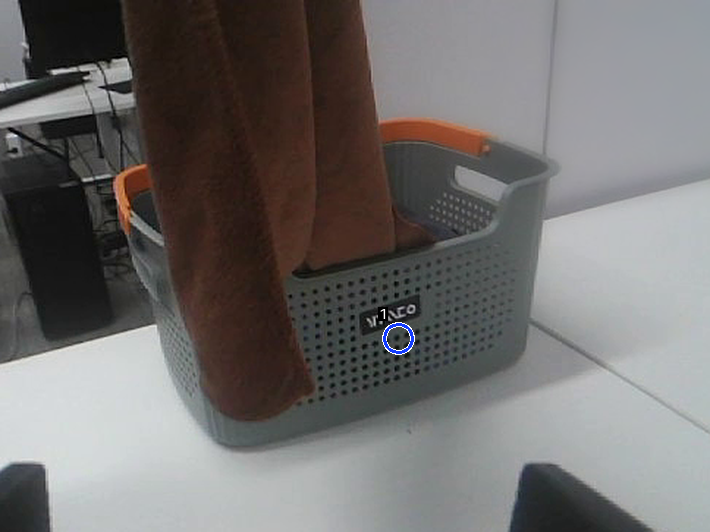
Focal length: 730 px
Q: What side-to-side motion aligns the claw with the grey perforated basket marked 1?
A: right: 3.7 inches
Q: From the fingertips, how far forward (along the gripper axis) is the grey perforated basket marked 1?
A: 15.5 inches
